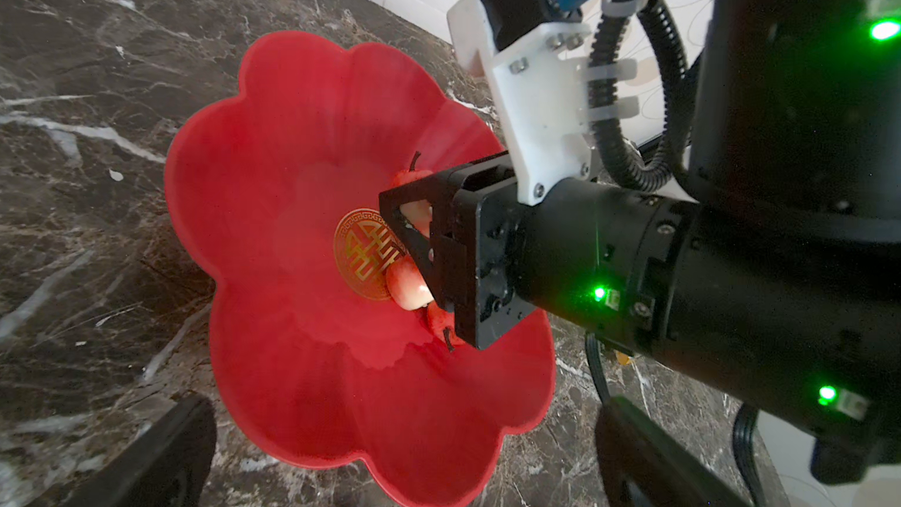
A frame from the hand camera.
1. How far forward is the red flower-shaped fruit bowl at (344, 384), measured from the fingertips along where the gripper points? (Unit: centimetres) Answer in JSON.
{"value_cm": 7.7}
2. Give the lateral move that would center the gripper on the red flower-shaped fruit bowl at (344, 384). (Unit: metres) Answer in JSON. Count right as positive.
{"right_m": -0.030}
